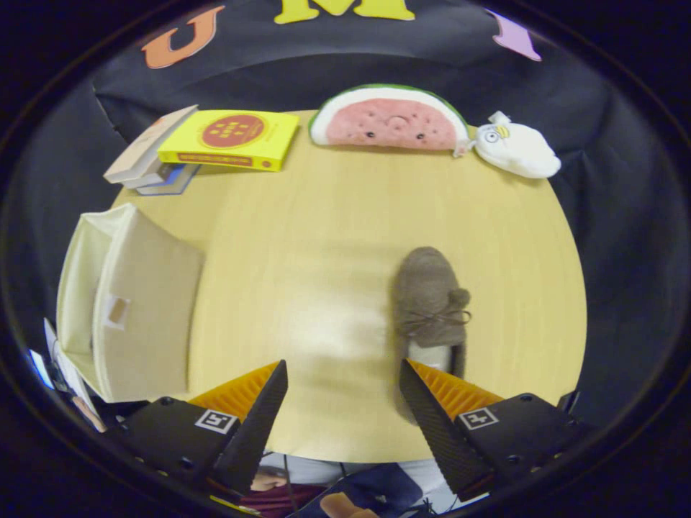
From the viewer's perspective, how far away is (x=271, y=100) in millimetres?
525

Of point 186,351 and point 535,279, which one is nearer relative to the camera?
point 186,351

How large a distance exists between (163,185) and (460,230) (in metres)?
0.599

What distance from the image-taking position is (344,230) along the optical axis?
340 millimetres

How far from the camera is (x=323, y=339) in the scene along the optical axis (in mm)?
276

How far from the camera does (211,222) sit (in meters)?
0.357

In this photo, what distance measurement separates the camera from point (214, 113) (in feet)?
1.201

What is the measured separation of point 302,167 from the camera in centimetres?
39.7

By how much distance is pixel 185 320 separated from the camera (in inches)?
10.48

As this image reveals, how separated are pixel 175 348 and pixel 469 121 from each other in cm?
96.1

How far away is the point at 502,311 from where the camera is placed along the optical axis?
276mm

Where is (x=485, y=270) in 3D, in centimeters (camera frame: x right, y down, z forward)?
(21.0, 1.8, 30.3)

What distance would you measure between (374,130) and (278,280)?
1.073ft

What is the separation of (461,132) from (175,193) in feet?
1.975

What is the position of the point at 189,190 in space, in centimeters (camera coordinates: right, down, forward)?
(-33.4, -17.1, 39.3)

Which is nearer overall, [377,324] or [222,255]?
[377,324]
